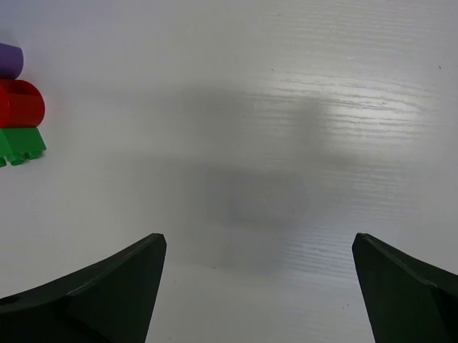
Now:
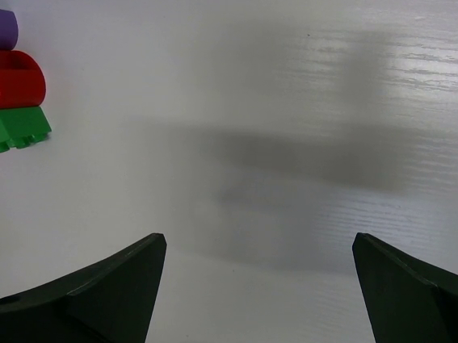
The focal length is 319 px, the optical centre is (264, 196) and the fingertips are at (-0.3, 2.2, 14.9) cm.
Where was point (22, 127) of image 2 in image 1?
[21, 144]
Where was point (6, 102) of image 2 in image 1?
[11, 121]
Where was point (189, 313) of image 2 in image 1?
[173, 317]
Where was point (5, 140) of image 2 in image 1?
[6, 154]
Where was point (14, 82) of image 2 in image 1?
[19, 105]
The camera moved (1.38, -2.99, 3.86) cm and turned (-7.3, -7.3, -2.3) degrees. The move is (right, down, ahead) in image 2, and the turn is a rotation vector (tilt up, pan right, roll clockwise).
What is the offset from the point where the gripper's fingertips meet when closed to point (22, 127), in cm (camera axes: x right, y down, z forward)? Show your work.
Same point in image 1: (21, 144)
Lens distortion: small
Corrected for the turn = (21, 144) rotated by (7.3, 7.3, 2.3) degrees = (77, 99)
Shift in x = 77 - 22 = 55 px
Pixels from centre = 77 - 264 = -187 px
Depth = (focal length · move right - pixels from centre · move ahead) / shift = (319 · 1.38 - (-187) · 3.86) / 55 = (440.22 - (-721.82)) / 55 = 1162.04 / 55 = 21.1 cm
Right of the camera ≈ -16.3 cm
Down from the camera ≈ -4.6 cm
Offset = (right, down, depth) - fingertips = (-16.3, -4.6, 21.1) - (-0.3, 2.2, 14.9) = (-16.0, -6.8, 6.2) cm
If I closed now, would that point be between the fingertips? no
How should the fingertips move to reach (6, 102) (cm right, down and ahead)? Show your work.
Same point in image 1: (11, 121)
Lens distortion: small
Corrected for the turn = (11, 121) rotated by (7.3, 7.3, 2.3) degrees = (67, 76)
Shift in x = 67 - 6 = 61 px
Pixels from centre = 67 - 264 = -197 px
Depth = (focal length · move right - pixels from centre · move ahead) / shift = (319 · 1.38 - (-197) · 3.86) / 61 = (440.22 - (-760.42)) / 61 = 1200.64 / 61 = 19.7 cm
Right of the camera ≈ -16.1 cm
Down from the camera ≈ -5.9 cm
Offset = (right, down, depth) - fingertips = (-16.1, -5.9, 19.7) - (-0.3, 2.2, 14.9) = (-15.8, -8.1, 4.8) cm
If I closed now, would that point be between the fingertips? no
